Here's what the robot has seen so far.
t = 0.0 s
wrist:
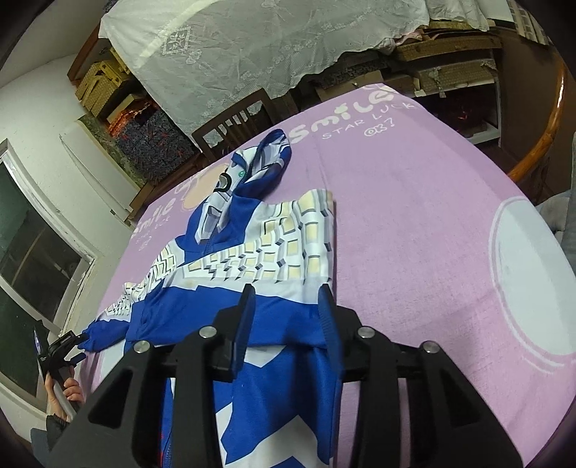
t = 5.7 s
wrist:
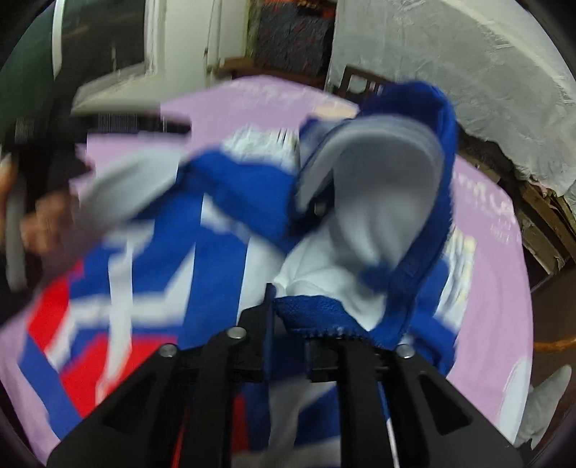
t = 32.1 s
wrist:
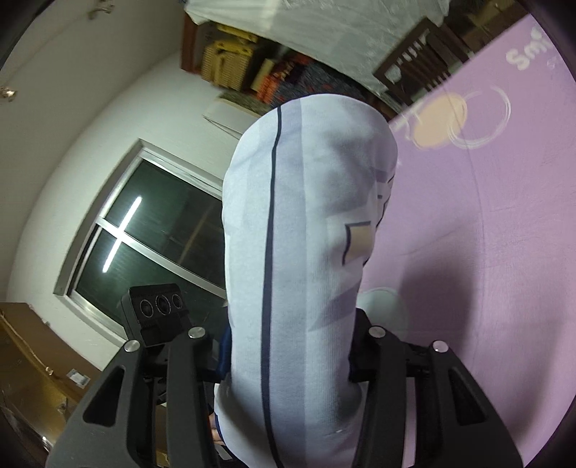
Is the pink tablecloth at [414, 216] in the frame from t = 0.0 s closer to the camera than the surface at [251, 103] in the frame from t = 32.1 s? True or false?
True.
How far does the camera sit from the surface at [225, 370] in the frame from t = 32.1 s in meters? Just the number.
0.069
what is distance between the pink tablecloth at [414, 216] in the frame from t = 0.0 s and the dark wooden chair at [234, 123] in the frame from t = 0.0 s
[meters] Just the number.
0.844
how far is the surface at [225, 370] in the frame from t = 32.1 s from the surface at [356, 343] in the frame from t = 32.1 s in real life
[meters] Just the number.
0.051
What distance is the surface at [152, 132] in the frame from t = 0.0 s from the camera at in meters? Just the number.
1.164
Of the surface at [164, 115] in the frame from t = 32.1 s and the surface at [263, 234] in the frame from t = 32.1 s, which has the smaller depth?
surface at [263, 234] in the frame from t = 32.1 s
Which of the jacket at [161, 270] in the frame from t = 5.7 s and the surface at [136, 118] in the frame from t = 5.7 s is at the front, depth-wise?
surface at [136, 118] in the frame from t = 5.7 s
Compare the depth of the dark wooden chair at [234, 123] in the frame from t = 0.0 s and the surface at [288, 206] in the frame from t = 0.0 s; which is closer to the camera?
surface at [288, 206] in the frame from t = 0.0 s
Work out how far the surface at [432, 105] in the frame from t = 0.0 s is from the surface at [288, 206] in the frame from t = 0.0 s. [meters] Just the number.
1.253
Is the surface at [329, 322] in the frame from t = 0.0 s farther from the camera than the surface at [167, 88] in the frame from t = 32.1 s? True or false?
False.
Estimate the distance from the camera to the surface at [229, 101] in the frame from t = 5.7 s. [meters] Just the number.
0.429
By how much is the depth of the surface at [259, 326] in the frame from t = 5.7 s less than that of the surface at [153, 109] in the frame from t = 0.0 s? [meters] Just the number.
1.080
